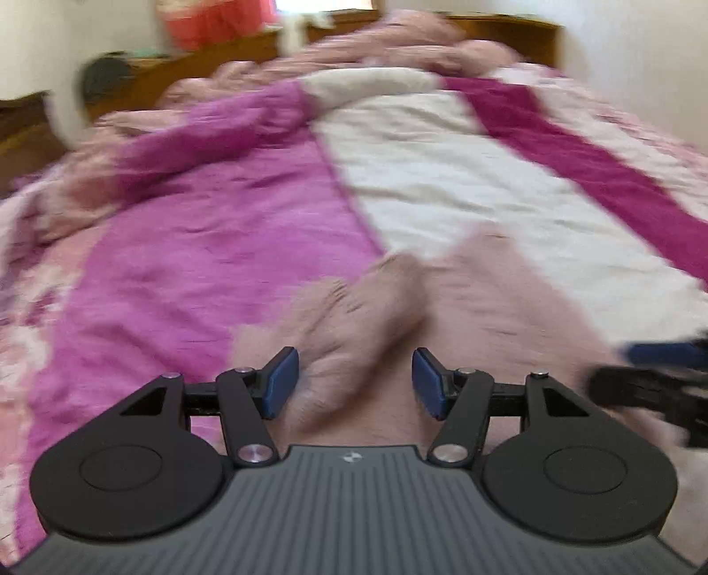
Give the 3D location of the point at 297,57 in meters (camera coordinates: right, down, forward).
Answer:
(-0.171, -0.666, 0.828)

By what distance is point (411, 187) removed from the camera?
1.233 ft

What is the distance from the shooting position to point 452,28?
0.88 m

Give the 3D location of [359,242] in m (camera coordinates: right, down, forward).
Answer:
(0.005, -0.035, 0.324)

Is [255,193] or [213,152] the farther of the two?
[213,152]

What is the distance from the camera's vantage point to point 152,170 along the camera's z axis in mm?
466

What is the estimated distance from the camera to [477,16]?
5.123 feet

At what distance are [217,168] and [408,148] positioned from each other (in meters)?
0.30

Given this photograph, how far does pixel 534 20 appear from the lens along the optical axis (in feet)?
4.38

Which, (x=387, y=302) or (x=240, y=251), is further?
(x=240, y=251)

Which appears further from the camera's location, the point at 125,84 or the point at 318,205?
the point at 125,84

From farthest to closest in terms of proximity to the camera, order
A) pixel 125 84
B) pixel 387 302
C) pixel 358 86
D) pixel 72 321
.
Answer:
pixel 125 84, pixel 358 86, pixel 72 321, pixel 387 302

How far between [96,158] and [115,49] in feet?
7.28

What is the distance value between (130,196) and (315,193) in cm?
35.8

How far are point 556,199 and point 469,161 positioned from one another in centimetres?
13.2

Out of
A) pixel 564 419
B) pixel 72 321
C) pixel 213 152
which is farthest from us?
pixel 213 152

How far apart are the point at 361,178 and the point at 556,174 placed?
27.3 cm

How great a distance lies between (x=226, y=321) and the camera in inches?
10.19

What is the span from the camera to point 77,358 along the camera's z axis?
238mm

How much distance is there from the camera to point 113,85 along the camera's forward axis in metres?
1.43

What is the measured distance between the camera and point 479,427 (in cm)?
6.8

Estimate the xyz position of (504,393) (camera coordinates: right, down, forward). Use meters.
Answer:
(0.046, 0.036, 0.090)

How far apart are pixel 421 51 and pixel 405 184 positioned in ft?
1.65
